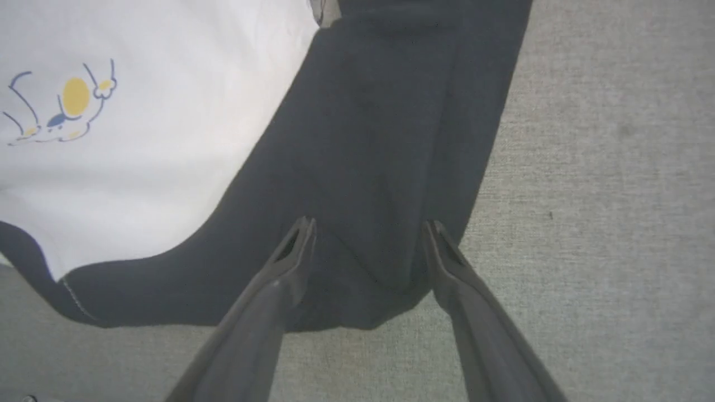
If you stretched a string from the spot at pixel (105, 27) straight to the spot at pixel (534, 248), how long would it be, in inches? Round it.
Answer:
Around 11 in, point to point.
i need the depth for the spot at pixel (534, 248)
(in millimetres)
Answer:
It's roughly 131 mm from the lens.
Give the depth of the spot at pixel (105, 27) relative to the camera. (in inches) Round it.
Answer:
6 in from the camera.
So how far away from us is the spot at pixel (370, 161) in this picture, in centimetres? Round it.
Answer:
Depth: 14 cm.
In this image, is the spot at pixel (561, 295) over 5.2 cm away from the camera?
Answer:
Yes.
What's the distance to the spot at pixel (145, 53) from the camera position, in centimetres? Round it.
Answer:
That's 15 cm.
